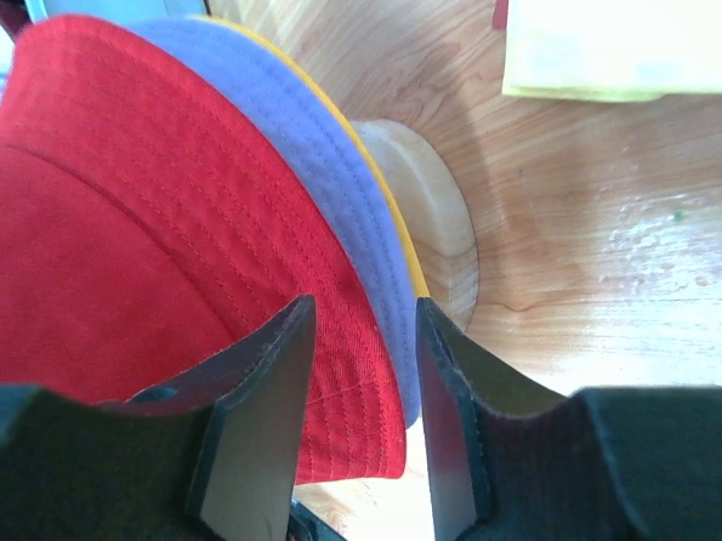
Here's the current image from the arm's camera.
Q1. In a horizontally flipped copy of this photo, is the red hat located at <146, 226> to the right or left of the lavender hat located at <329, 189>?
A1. Right.

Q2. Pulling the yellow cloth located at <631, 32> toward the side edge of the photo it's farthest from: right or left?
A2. Left.

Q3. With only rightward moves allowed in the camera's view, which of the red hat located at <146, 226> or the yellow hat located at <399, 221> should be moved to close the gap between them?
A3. The red hat.

